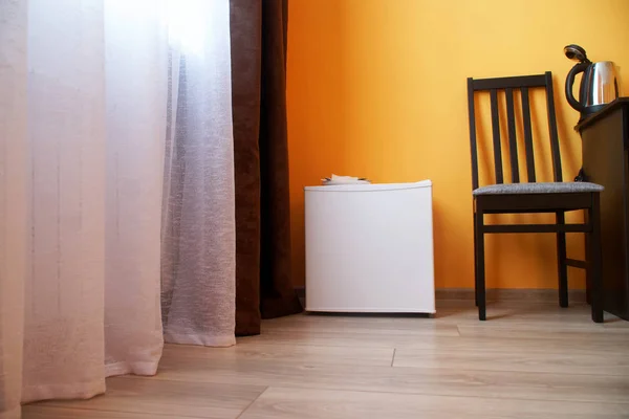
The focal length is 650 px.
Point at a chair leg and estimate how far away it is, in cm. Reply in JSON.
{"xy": [595, 260], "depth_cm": 229.7}
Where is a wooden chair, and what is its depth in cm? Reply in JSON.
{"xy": [530, 189], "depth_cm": 231.2}
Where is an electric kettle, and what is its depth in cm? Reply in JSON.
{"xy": [591, 82], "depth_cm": 257.1}
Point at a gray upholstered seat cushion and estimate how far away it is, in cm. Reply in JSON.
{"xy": [538, 188], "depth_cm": 230.6}
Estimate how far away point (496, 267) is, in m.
2.77
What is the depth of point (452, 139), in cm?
283.5
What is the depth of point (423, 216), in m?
2.44
